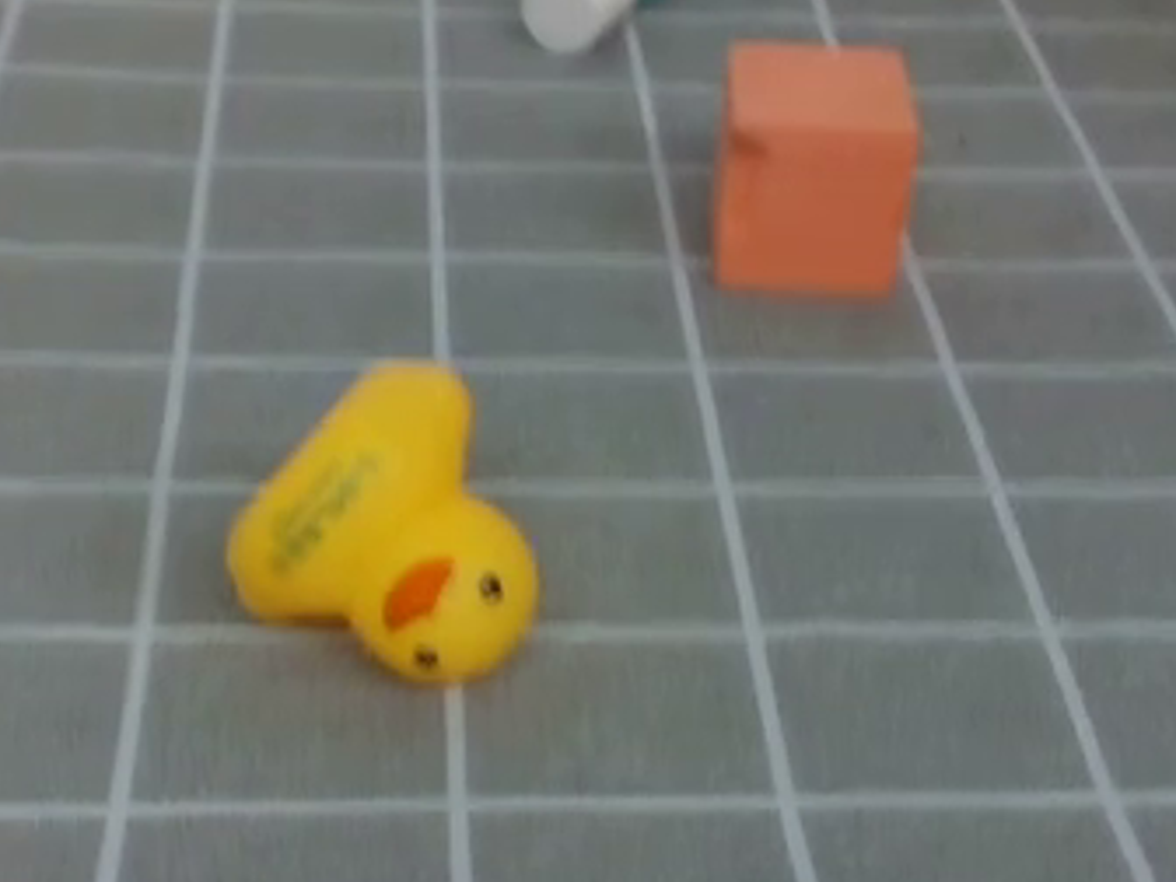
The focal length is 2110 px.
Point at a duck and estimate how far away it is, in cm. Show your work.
Pixel: (365, 533)
Opposite edges: (297, 445), (519, 638)
Apparent size = sqrt((519 - 297)^2 + (638 - 445)^2) = 294 px
True size: about 4.5 cm
Depth = focal length * true size / apparent size = 2110 * 4.5 / 294 = 32.3 cm
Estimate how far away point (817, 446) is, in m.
0.390
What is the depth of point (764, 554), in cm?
36.5
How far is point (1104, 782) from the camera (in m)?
0.325
